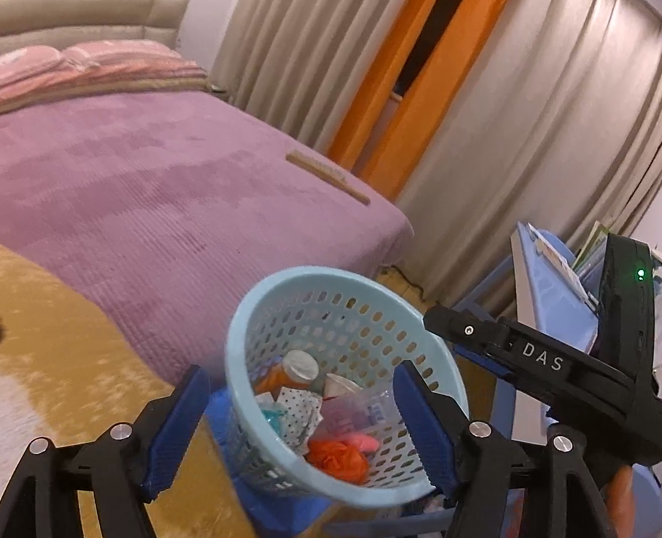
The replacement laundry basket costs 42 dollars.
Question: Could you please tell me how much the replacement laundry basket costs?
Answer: The replacement laundry basket costs 42 dollars.

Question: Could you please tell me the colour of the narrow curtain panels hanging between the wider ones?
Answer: Orange

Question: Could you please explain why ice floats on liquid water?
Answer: Ice floats because it is less dense than liquid water.

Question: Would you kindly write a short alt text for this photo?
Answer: A black gripper reaches towards a basket of small items beside a bed.

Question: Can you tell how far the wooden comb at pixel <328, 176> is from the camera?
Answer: 1070 millimetres or so.

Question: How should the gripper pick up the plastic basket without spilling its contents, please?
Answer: Grip the rim, keep it upright

